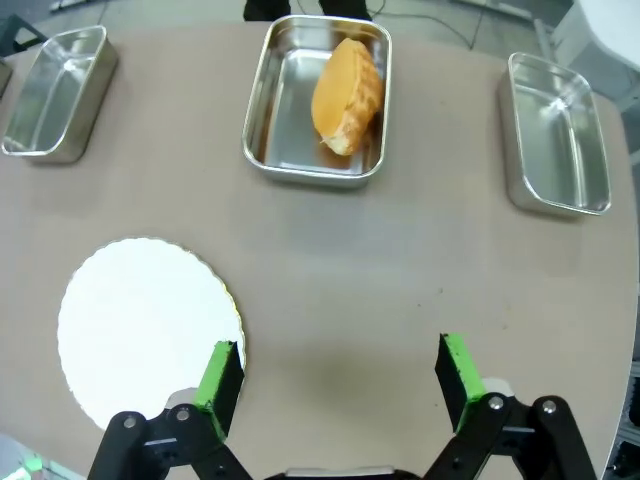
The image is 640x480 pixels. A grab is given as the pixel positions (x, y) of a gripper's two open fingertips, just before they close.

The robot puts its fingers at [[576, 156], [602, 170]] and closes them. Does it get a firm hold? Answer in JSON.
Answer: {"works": true}

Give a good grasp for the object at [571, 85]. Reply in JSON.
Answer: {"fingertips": [[487, 114], [520, 123]]}

